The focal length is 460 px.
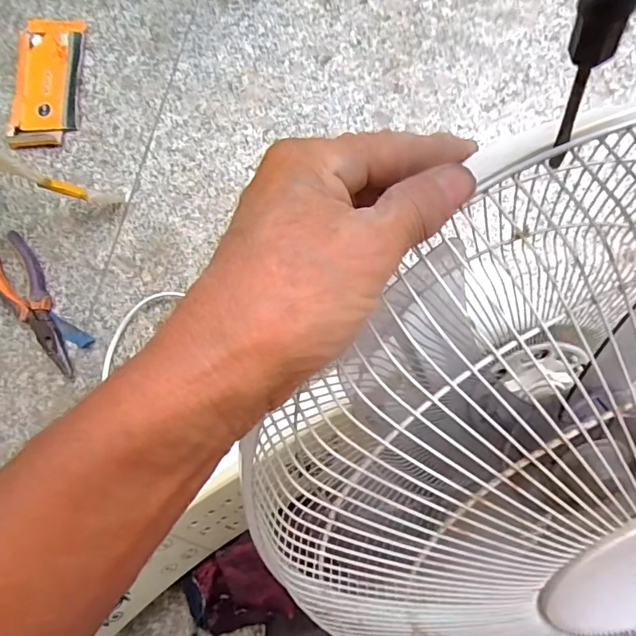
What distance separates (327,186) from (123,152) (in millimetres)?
480

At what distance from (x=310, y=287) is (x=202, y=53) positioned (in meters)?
0.523

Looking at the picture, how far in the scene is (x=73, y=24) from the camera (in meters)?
0.550

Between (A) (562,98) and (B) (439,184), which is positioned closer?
(B) (439,184)

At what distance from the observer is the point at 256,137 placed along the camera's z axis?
52.4 centimetres

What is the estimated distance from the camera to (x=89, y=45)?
0.550 meters

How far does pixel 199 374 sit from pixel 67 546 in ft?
0.205

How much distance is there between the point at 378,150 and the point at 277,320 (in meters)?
0.076

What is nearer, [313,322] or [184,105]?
[313,322]

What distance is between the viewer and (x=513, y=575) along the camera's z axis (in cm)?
26.8

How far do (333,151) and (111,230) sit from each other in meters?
0.452

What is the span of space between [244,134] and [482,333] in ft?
1.182

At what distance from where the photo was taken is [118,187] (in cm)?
53.5

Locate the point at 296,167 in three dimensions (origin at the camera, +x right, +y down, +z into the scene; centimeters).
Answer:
(-0.7, -4.9, 14.7)

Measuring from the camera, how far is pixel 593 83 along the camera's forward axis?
0.489 m

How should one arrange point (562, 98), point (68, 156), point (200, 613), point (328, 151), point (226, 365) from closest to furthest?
1. point (226, 365)
2. point (328, 151)
3. point (200, 613)
4. point (562, 98)
5. point (68, 156)

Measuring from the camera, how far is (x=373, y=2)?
52.3 centimetres

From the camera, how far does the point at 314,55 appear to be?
52.5cm

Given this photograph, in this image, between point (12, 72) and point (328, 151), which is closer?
point (328, 151)

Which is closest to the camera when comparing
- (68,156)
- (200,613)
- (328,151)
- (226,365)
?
(226,365)

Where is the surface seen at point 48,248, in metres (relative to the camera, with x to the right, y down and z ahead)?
(-0.315, -0.082, 0.536)

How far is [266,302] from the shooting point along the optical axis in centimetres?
13.2

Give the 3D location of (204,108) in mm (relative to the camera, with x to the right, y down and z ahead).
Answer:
(-133, -245, 533)
